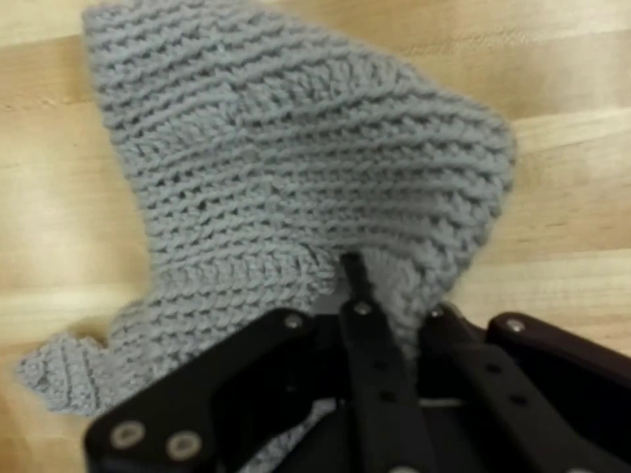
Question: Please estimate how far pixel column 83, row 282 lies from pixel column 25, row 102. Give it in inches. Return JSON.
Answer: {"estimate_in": 3.3}

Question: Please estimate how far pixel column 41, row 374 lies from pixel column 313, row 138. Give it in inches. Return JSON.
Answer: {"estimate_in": 6.7}

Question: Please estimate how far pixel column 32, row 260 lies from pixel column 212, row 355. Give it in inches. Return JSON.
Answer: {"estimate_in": 6.2}

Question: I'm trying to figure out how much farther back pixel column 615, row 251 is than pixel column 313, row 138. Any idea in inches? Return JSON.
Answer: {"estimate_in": 1.3}

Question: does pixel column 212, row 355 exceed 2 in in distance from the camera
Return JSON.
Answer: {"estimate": true}

